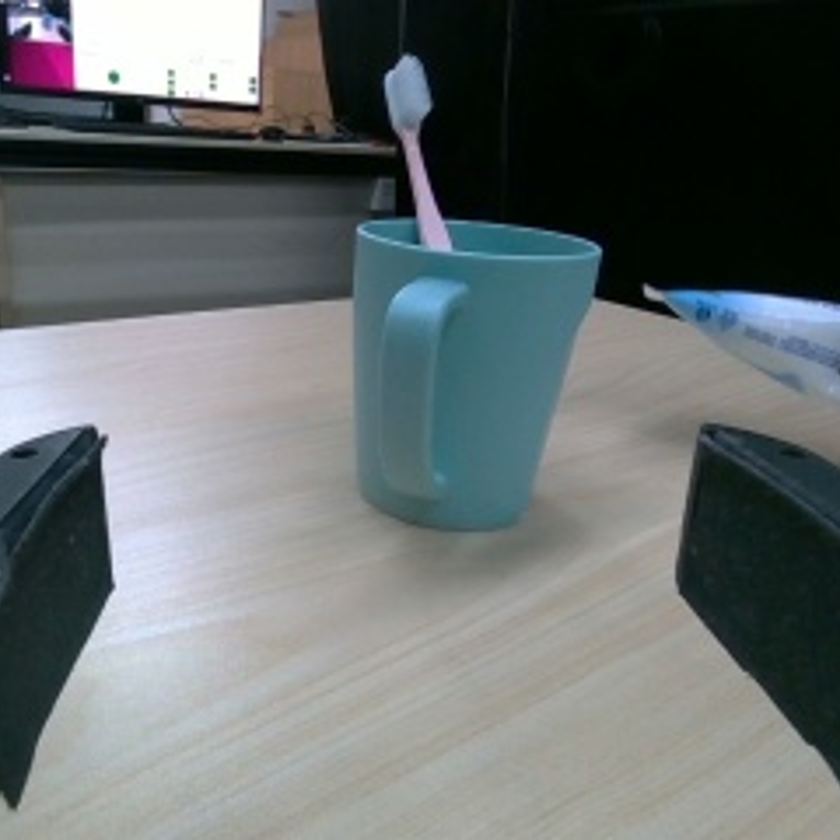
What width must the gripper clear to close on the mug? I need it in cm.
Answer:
7.1 centimeters.
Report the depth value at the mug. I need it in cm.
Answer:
24.6 centimeters.
